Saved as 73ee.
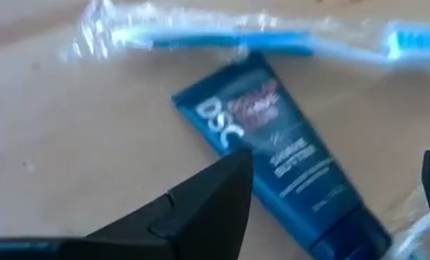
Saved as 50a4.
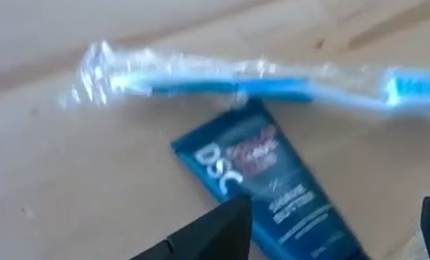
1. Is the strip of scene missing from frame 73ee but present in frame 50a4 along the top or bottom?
top
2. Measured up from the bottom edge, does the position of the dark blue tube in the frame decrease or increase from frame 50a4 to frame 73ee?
increase
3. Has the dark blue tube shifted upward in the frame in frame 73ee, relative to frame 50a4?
yes
